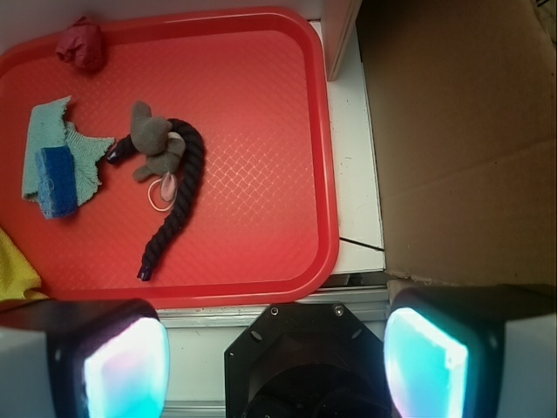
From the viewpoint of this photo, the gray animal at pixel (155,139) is 0.289 meters away.
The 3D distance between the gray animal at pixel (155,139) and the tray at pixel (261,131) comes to 0.115 meters.
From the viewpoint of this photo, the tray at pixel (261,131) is 0.326 meters away.
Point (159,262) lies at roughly 0.314 meters from the camera.
